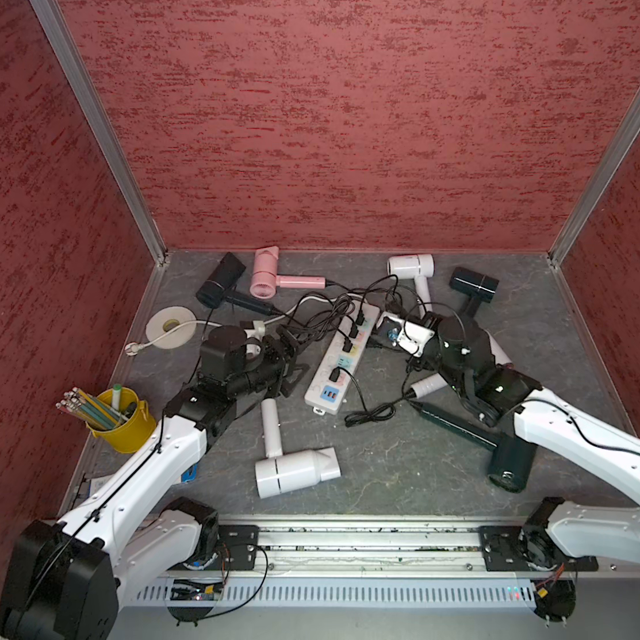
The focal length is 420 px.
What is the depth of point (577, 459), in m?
0.51
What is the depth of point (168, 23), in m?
0.80
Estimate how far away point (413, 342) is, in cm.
67.9
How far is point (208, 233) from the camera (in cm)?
121.2
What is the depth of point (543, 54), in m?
0.84
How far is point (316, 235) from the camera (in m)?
1.23
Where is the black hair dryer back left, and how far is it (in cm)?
(211, 293), 107.1 cm
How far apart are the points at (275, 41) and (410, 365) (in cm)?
67.2
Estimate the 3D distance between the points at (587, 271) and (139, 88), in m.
1.19
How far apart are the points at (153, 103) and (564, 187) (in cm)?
102.7
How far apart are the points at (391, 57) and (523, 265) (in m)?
0.69
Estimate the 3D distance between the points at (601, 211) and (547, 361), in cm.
41.6
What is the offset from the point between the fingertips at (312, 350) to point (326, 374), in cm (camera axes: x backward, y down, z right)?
-15.8, 7.6, 2.2
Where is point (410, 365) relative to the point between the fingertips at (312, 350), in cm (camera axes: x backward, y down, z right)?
7.2, 1.6, 17.5
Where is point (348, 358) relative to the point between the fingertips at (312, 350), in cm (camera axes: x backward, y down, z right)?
-18.8, 4.5, 7.1
